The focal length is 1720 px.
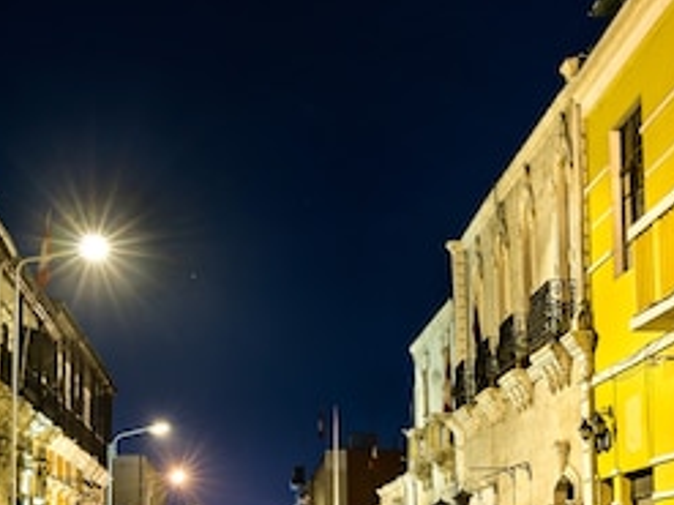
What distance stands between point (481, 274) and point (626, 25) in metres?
12.8

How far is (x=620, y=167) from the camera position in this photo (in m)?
21.7

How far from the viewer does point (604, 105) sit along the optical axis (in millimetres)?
22350

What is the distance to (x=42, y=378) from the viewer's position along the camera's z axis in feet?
151

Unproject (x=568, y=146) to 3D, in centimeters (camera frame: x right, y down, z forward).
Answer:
(324, -149, 2429)

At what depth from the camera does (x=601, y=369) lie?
2233 cm

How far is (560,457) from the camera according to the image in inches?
972

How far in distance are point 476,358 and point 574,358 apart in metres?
9.03

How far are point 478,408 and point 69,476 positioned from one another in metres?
23.0

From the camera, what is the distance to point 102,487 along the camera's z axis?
6274 cm

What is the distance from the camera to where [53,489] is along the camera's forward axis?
4717 cm

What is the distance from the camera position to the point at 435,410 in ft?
135

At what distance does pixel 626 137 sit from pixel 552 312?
3907 mm

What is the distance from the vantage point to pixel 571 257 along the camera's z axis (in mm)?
24008

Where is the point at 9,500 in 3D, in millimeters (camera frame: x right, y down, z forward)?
(-7437, 5642, 38606)

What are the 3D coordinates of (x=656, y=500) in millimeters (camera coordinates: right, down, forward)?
(3562, 2777, 19341)

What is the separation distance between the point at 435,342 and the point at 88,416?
74.8 ft
